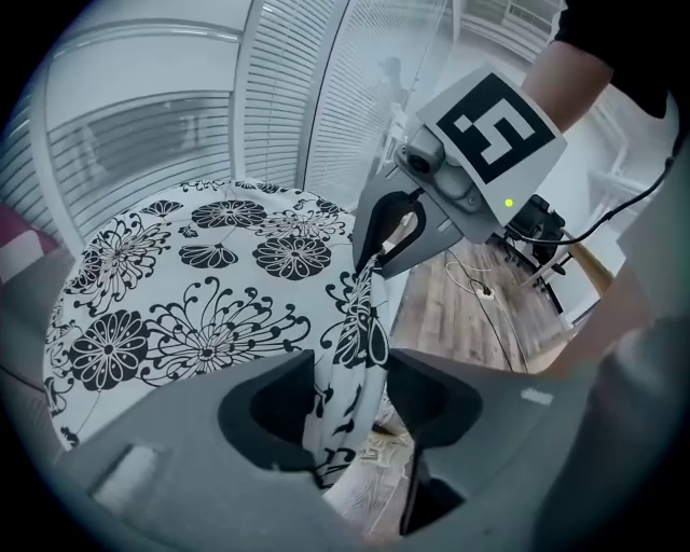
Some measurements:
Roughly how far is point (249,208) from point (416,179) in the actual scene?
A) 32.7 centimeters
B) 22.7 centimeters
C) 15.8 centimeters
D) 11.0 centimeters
B

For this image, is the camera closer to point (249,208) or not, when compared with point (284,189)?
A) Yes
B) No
A

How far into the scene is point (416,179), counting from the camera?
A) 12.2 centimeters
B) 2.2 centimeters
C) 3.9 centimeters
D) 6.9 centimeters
A

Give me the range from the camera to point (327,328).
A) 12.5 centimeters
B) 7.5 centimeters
A

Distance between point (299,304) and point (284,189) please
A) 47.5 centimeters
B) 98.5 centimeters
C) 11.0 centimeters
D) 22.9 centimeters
D

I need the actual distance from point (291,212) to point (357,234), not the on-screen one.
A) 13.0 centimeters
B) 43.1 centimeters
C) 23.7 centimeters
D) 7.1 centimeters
A

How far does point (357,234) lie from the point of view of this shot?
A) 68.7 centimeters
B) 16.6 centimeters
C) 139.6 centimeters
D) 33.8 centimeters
B

